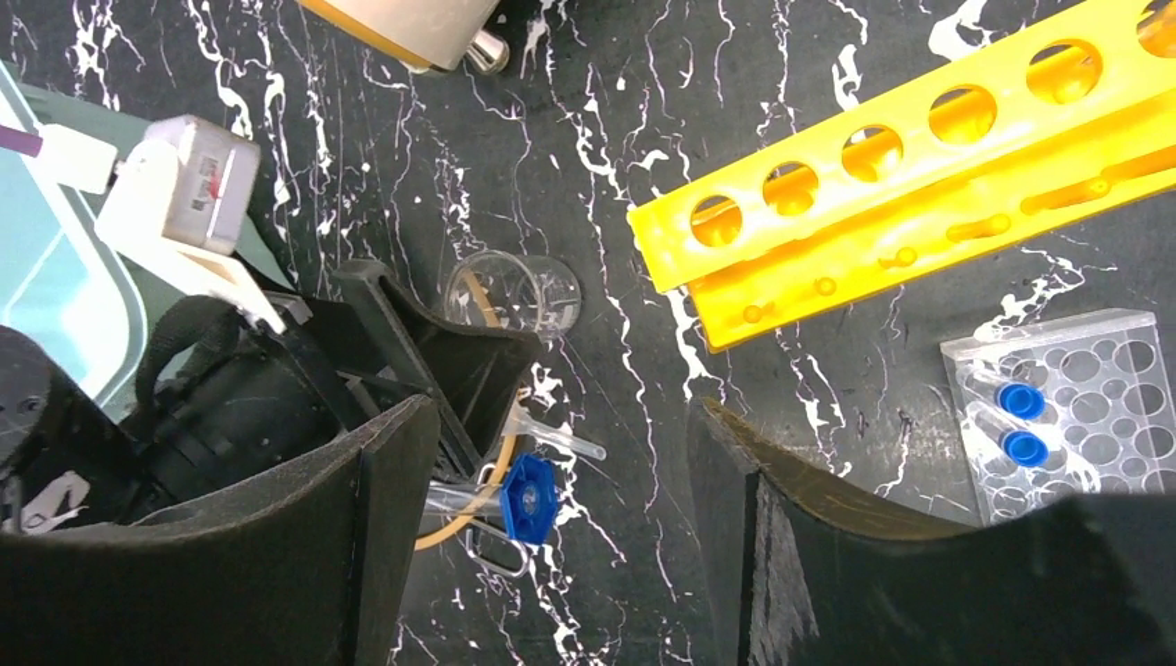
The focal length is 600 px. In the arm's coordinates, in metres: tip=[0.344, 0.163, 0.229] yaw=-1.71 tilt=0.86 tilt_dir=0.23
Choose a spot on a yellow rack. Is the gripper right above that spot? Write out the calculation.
Yellow rack: at (1018, 142)
Spot straight below the gripper: (707, 341)
Offset right in the picture ≈ 0.124 m
Offset up in the picture ≈ 0.082 m
Picture right, in the arm's axes = (cos(yaw), sin(yaw)) = (cos(-1.71), sin(-1.71)) = (-0.139, -0.990)
Picture up, in the arm's axes = (-sin(yaw), cos(yaw)) = (0.990, -0.139)
Move = offset right · picture right + offset up · picture up = 0.124 · (-0.139, -0.990) + 0.082 · (0.990, -0.139) = (0.064, -0.134) m
Goal = tip + move = (0.344, 0.163) + (0.064, -0.134) = (0.408, 0.029) m
Length of the move = √(0.064² + (-0.134)²) = 0.148 m
Lined up (within 0.02 m)? 0.148 ≥ 0.02, so no
